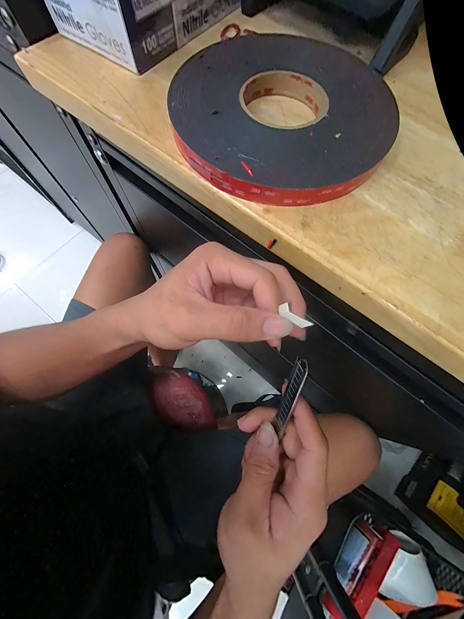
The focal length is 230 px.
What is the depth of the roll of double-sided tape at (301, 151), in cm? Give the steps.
Edges: (169, 117), (398, 117)
Actual span ≈ 22.7 cm
Span in the image = 398 − 169 = 229 px
Distance = focal length × actual span ÷ span in the image = 230 × 22.7 ÷ 229 = 22.8 cm
